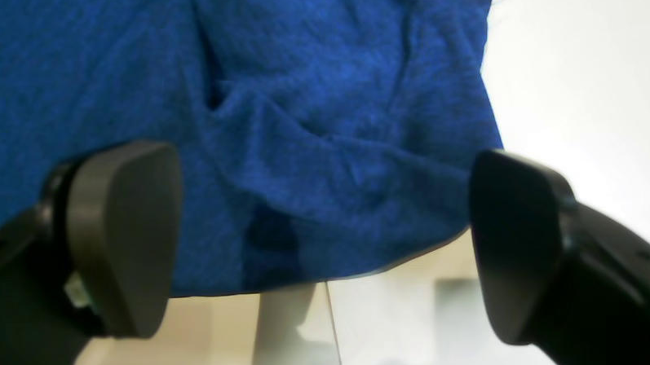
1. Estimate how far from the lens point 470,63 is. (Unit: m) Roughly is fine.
0.16 m
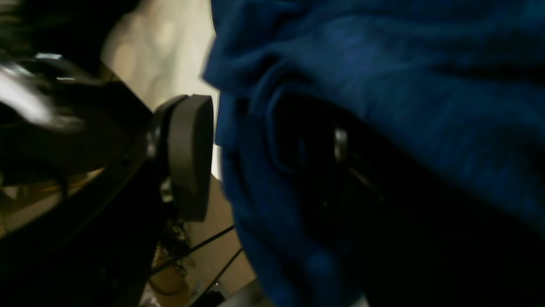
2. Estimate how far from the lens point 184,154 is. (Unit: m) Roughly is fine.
0.08 m
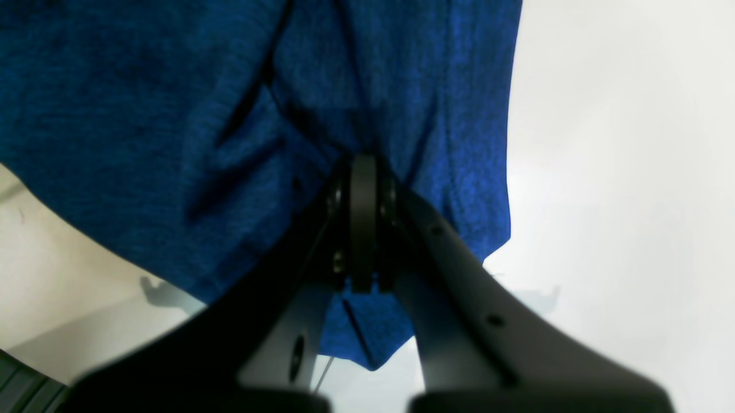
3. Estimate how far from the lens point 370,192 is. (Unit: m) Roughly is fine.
0.09 m
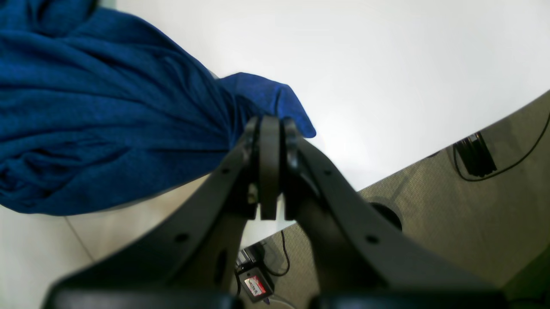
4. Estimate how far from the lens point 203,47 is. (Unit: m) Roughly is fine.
0.18 m
